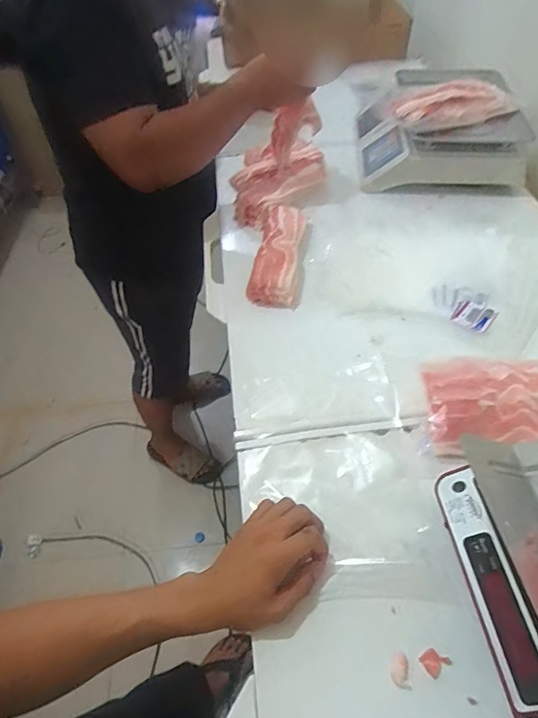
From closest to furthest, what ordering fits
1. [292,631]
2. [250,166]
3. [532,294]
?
[292,631], [532,294], [250,166]

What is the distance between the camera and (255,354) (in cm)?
67.3

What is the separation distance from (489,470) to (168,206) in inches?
35.46

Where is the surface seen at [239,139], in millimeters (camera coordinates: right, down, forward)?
(-71, -543, 1094)

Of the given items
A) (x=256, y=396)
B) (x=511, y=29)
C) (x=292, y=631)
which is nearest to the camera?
(x=292, y=631)

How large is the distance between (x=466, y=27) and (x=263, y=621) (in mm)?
2013

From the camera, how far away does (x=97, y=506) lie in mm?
1655

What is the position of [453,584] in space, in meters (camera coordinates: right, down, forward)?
(0.191, 0.233, 0.460)

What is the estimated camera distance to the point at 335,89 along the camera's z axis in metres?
1.150

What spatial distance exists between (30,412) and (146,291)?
0.945m

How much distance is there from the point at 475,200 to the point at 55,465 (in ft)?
5.359

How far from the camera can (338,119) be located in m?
1.098

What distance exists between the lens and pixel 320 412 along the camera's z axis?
0.609m

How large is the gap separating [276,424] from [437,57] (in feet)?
5.737

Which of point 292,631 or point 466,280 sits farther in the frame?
point 466,280

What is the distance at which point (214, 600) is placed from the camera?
45.0cm

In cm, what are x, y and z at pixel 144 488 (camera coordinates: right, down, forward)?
(-46.0, 48.0, 166.5)

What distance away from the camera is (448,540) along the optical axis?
0.478 metres

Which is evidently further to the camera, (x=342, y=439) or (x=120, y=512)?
(x=120, y=512)

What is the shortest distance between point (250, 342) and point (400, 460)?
0.916ft

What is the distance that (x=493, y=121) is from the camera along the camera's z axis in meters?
0.889

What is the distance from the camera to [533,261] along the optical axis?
29.65 inches

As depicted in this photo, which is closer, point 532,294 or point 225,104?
point 532,294
